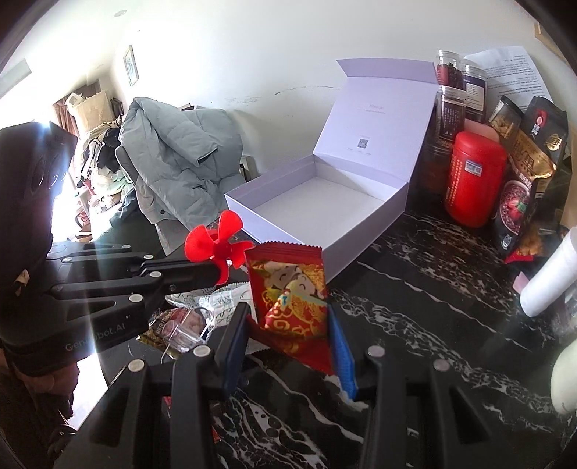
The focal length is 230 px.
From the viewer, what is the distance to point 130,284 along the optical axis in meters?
0.095

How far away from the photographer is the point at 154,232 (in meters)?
0.893

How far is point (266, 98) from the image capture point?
28.79 inches

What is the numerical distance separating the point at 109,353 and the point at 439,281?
47.6cm

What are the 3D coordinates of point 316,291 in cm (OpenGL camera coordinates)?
(1.5, -3.0, -11.7)

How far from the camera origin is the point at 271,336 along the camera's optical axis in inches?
4.02

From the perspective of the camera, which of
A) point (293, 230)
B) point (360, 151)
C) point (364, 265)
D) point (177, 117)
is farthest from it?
point (177, 117)

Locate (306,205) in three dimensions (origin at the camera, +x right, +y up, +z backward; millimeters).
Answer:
(33, 53, -414)

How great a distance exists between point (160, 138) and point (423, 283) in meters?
0.930

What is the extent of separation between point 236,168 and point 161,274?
0.932m

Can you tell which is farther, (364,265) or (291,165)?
(291,165)

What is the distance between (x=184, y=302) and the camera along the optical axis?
9.41 inches

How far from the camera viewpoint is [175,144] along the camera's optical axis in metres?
0.727

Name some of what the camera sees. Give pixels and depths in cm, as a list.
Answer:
- box [363, 233]: 28.5 cm

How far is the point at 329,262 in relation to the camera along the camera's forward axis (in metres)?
0.257

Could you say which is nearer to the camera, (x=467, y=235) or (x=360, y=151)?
(x=467, y=235)

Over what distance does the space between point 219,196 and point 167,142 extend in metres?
0.324

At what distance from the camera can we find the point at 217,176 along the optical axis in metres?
0.913
